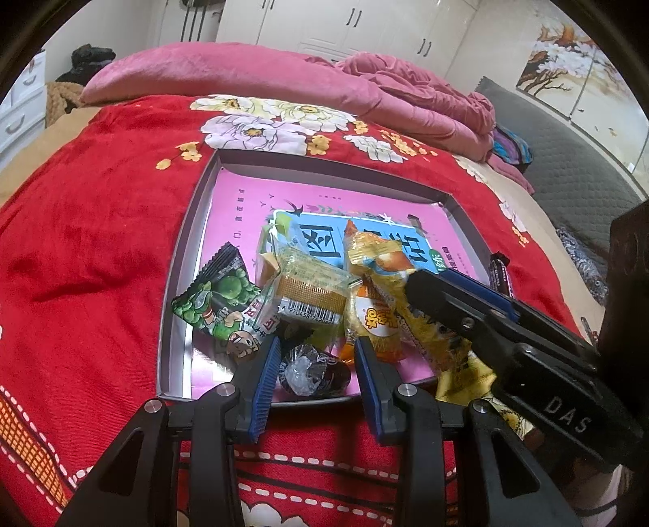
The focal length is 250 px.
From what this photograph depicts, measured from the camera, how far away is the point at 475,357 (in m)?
0.098

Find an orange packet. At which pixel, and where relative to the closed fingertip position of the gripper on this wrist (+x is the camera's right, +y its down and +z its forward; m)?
(377, 324), offset (0.034, -0.008, 0.012)

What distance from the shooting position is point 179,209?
184 mm

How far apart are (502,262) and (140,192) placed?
0.341 m

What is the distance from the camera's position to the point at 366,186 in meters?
0.278

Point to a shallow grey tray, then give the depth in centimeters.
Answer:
[178, 259], 13.4 centimeters

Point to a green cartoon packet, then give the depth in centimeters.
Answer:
(219, 308), 12.3 centimeters

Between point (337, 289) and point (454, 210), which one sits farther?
point (454, 210)

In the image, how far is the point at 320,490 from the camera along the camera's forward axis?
100 mm

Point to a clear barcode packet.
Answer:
(308, 292)

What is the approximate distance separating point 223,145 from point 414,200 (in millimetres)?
251

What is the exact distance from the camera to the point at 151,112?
0.270 m

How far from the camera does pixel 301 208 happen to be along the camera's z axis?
23.1cm

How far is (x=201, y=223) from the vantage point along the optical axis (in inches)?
7.13

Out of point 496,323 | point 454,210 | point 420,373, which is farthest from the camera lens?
point 454,210

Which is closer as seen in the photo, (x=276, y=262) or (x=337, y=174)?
(x=276, y=262)

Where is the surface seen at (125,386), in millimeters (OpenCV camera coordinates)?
(-105, 59, 96)

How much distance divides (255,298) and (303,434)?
0.080 metres

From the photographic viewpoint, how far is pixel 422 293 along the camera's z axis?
0.114m

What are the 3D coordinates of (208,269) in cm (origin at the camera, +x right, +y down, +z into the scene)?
(-6.2, -0.5, 13.0)

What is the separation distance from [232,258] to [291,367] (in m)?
0.067
